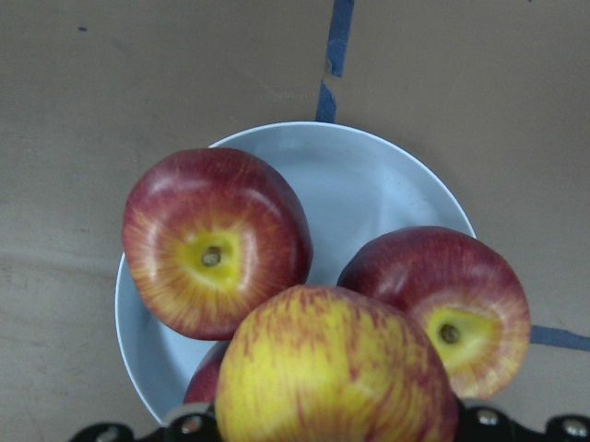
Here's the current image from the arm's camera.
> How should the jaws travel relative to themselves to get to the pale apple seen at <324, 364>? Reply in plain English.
To land the fingertips on the pale apple seen at <324, 364>, translate the gripper 0.5cm to the left, 2.9cm up and 5.4cm back.
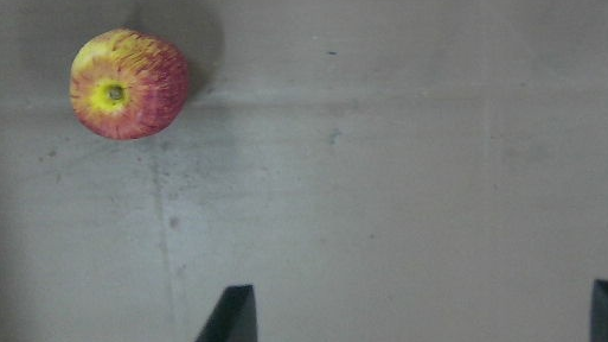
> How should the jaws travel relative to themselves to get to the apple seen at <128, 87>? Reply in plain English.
To land the fingertips on the apple seen at <128, 87>, translate the gripper 16.5cm to the left, 4.8cm up and 17.6cm forward.
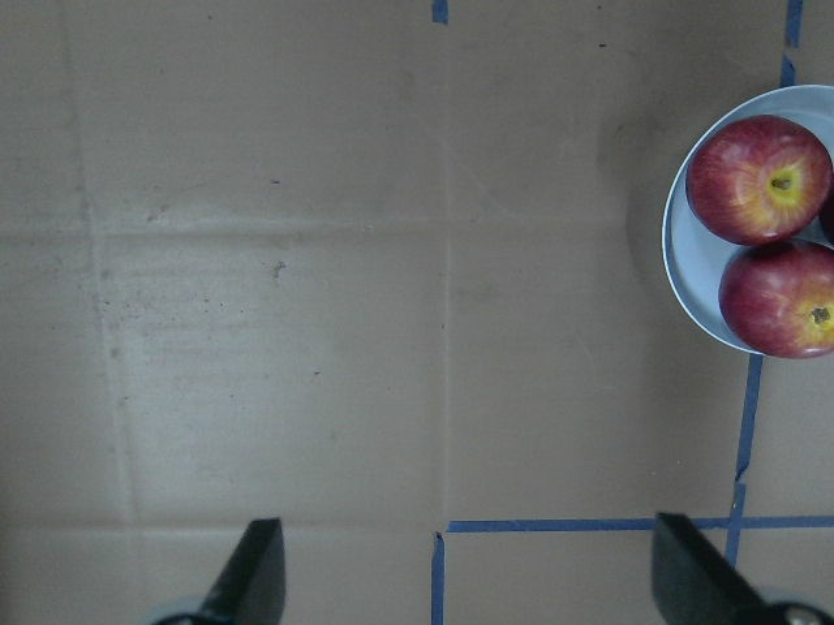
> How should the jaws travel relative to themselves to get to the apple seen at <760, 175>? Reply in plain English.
To land the fingertips on the apple seen at <760, 175>, translate the gripper 18.6cm to the right, 11.9cm up and 20.9cm forward.
